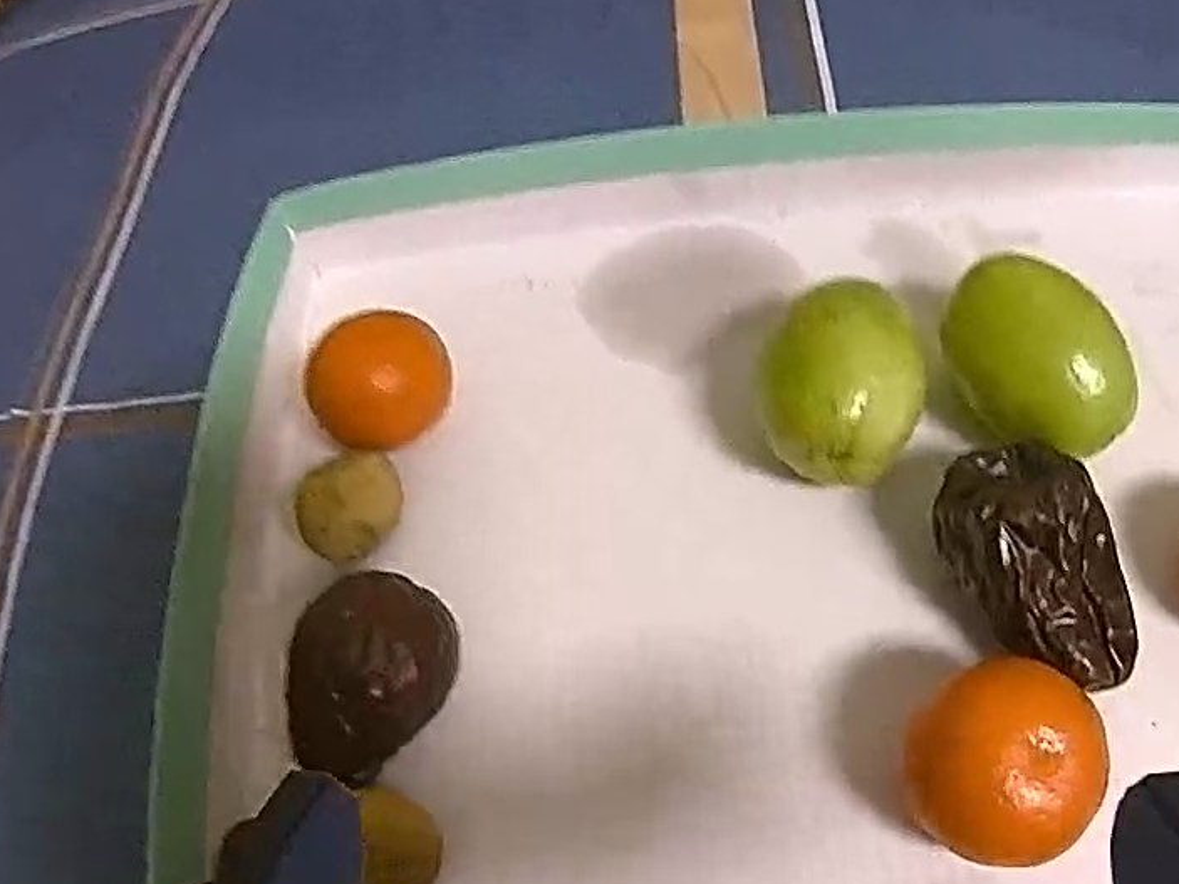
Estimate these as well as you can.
Using the wrist camera's axes, express the position of the orange located at (1008, 747) relative to the dark wrinkled date located at (1018, 520) as left/right, up/down and forward/back distances.
[A] left 0.8 cm, then down 3.8 cm, then back 2.4 cm [B] left 0.8 cm, then up 3.8 cm, then back 2.4 cm
[A]
If the fingers spread to 2 cm, is the orange located at (1008, 747) narrow enough for them?
[A] No [B] Yes
[A]
